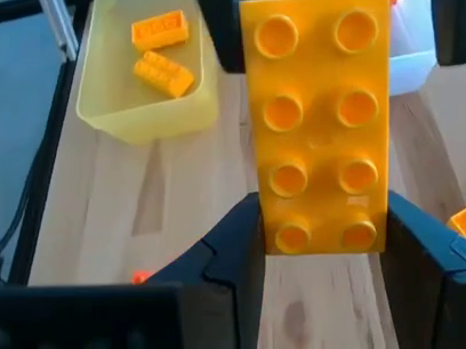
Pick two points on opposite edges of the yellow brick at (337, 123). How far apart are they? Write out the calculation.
Real size ~ 3.1 cm
Endpoints: (252, 129), (387, 120)
Apparent size = sqrt((387 - 252)**2 + (129 - 120)**2) = 135 px
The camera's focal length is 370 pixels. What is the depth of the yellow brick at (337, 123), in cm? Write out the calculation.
Depth = focal length * real size / apparent size = 370 * 3.1 / 135 = 8.5 cm
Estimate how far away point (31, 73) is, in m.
1.713
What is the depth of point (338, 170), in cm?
8.7
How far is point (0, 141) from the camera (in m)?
1.539
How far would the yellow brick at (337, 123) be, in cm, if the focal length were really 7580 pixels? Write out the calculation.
Depth = focal length * real size / apparent size = 7580 * 3.1 / 135 = 174.1 cm
